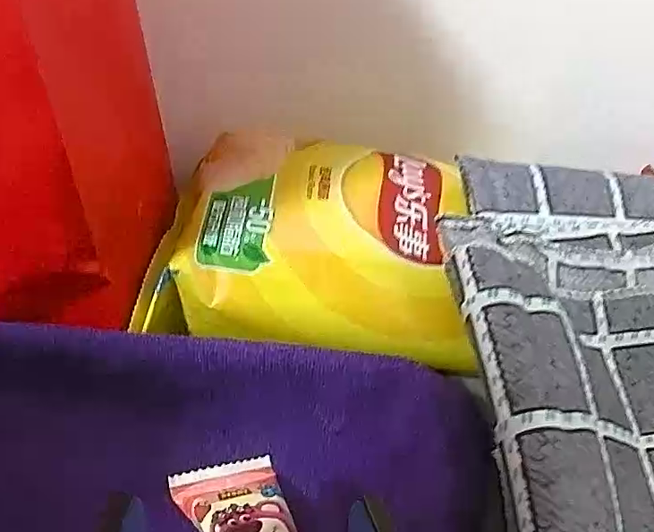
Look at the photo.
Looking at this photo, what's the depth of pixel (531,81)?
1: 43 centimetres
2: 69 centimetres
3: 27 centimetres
3: 27 centimetres
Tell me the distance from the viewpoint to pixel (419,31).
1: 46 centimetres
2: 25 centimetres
2: 25 centimetres
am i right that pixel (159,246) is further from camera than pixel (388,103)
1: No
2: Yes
1: No
